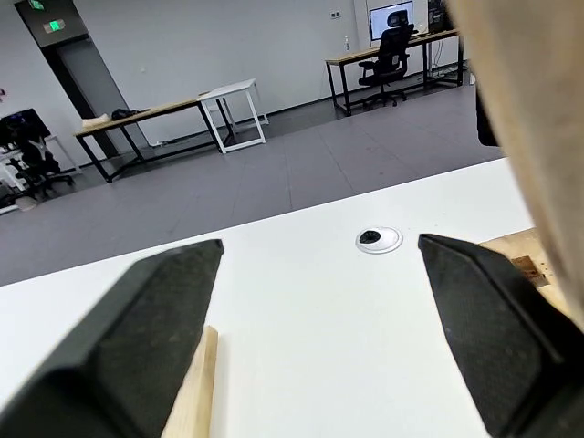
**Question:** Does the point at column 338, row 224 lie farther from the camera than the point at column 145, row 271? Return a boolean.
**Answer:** True

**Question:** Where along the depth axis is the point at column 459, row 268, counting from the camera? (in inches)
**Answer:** 2.9

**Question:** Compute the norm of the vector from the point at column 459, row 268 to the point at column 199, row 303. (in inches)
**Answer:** 2.8

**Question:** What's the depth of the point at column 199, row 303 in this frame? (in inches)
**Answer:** 3.2

